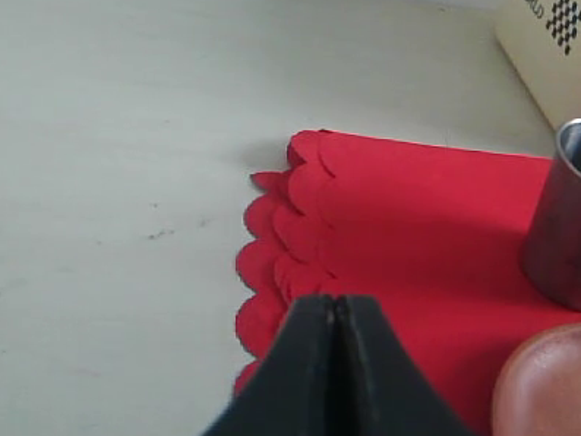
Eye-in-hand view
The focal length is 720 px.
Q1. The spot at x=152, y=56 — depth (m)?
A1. Approx. 0.493 m

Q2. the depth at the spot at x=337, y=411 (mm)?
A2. Approx. 103 mm

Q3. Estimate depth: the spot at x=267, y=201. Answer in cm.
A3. Approx. 39.2 cm

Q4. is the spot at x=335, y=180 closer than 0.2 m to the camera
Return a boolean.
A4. False

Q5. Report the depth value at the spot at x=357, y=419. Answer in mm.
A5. Approx. 83 mm

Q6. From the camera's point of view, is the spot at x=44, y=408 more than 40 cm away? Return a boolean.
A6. False

